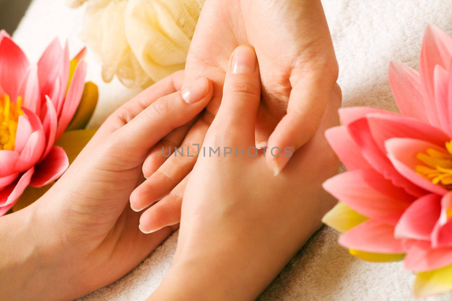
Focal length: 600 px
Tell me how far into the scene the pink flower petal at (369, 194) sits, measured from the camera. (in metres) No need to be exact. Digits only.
0.33

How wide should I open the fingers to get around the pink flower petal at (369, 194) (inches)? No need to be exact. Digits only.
1

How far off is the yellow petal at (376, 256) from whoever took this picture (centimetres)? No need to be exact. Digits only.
33

